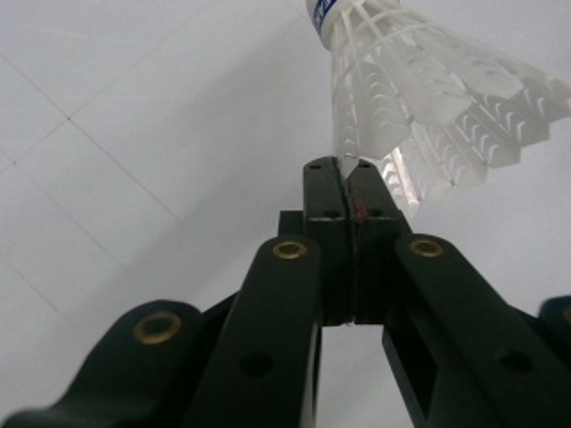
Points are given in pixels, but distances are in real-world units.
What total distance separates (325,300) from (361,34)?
9.0 centimetres

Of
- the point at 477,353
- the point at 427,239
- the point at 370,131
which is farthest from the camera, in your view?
the point at 370,131

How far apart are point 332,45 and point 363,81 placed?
24mm

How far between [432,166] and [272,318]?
109mm

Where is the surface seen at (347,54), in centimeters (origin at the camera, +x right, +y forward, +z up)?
(2.1, 12.9, 5.4)

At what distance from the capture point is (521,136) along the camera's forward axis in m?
0.13

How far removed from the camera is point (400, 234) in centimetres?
8.7

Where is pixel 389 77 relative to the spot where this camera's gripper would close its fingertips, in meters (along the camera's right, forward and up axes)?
(0.020, 0.015, 0.039)

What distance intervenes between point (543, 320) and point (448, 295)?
1.5 cm

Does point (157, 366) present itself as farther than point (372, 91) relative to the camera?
No

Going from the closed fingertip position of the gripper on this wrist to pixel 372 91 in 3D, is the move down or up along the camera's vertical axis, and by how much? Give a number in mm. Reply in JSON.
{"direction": "up", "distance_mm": 34}

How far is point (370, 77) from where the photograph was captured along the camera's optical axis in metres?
0.12

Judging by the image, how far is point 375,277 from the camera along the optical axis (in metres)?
0.09

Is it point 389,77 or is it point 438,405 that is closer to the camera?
point 438,405

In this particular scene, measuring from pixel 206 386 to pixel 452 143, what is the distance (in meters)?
0.13

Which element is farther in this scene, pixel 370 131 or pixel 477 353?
pixel 370 131

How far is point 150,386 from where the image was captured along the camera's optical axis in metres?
0.05

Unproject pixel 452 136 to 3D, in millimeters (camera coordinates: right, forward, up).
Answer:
(62, 140, 29)

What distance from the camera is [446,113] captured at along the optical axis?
0.12m

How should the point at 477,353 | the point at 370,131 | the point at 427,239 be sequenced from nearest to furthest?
1. the point at 477,353
2. the point at 427,239
3. the point at 370,131

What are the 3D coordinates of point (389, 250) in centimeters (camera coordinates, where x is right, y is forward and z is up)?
(2.3, 8.2, -0.8)

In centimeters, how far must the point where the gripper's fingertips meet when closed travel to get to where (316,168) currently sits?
2.2

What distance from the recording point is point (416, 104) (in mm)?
116

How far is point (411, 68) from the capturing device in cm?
12.1

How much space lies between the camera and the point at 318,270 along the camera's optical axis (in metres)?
0.07

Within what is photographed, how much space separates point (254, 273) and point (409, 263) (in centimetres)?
3.0

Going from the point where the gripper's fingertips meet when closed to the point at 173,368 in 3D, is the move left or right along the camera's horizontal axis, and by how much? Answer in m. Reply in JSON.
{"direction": "left", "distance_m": 0.029}
